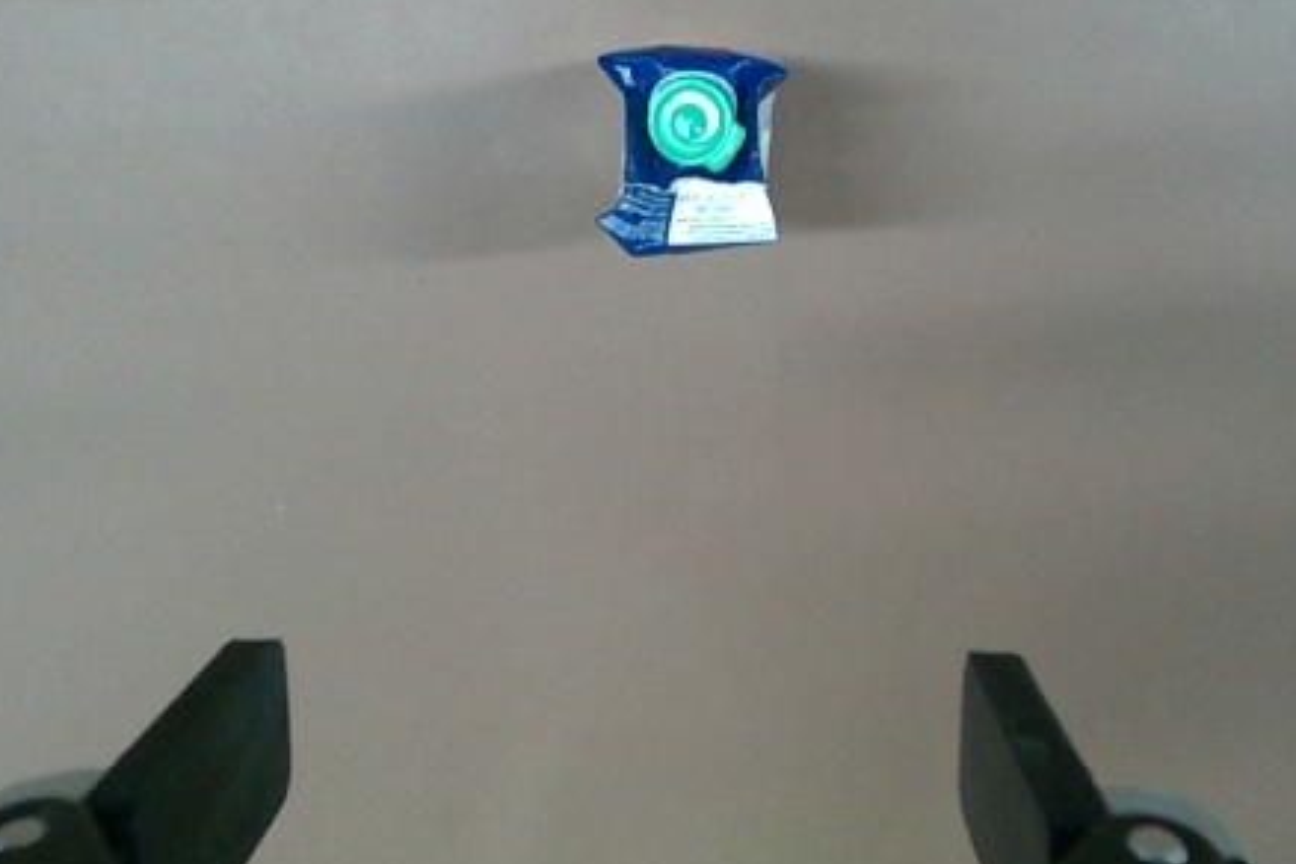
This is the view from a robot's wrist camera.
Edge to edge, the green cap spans 3.1 centimeters.
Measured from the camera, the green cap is 40.5 centimeters away.
